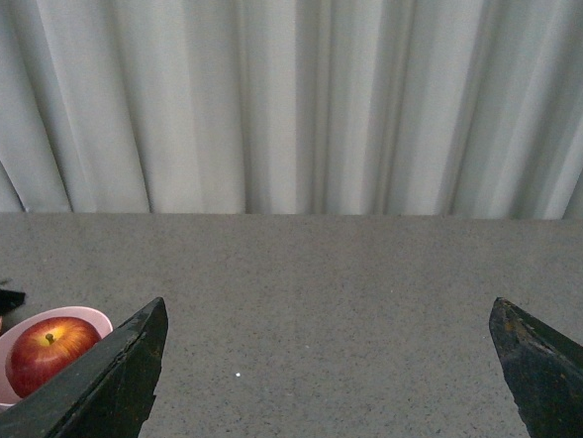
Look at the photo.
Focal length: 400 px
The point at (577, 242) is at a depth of 0.648m.
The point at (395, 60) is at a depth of 0.621m.
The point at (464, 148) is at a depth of 0.705m.
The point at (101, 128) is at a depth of 0.620m.
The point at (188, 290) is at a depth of 0.535m.
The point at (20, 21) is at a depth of 0.565m.
